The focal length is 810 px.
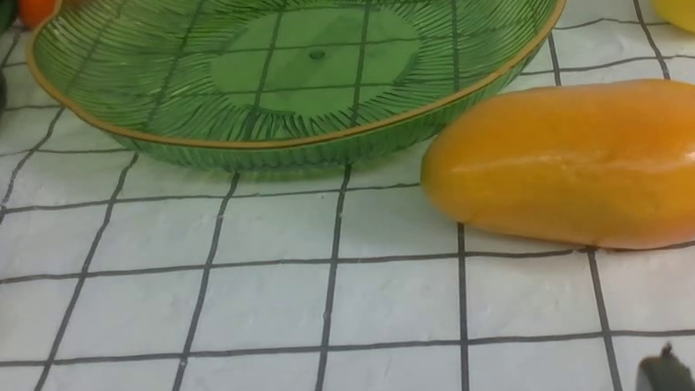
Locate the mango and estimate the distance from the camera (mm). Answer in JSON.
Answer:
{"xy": [597, 161], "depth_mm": 258}

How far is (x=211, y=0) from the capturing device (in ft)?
1.543

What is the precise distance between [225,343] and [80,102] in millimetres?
154

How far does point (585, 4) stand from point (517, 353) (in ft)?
0.757

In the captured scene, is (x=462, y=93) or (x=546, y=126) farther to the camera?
(x=462, y=93)

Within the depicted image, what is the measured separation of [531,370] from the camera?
254 millimetres

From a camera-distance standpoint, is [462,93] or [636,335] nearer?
[636,335]

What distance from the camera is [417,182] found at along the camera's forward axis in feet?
1.084

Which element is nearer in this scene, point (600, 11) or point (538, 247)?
point (538, 247)

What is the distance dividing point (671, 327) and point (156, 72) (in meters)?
0.281

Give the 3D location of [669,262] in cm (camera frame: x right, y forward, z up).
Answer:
(11.4, 27.7, -2.4)

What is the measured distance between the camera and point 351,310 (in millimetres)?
285

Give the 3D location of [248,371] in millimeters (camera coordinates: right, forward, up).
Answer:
(-33, 273, -59)

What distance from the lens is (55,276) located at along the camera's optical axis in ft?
1.060

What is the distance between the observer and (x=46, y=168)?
0.375 metres

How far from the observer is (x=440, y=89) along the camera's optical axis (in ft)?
1.246

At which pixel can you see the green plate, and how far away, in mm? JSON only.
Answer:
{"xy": [275, 146], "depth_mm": 306}

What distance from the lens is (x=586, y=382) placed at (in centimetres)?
24.7

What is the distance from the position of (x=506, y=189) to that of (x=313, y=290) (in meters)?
0.080
